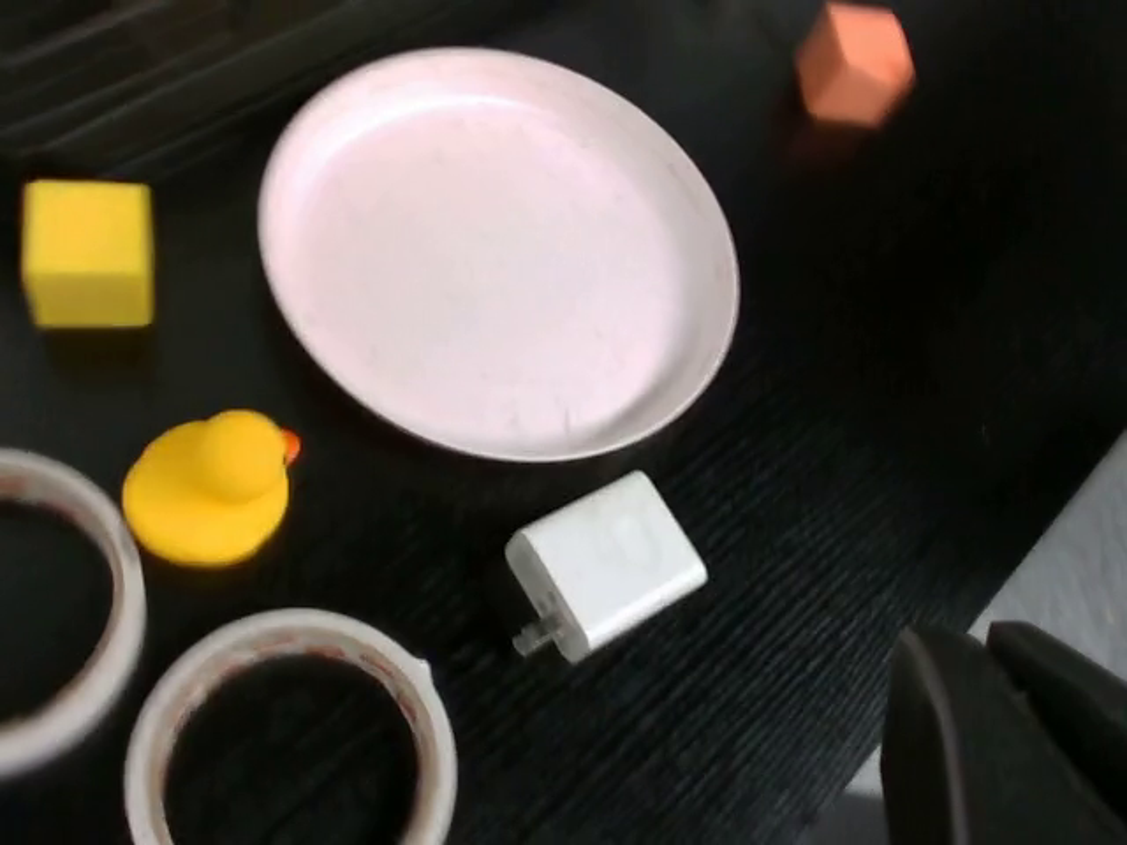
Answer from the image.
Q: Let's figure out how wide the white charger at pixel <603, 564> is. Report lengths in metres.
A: approx. 0.059 metres
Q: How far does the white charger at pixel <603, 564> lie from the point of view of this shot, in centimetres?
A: approx. 35.5 centimetres
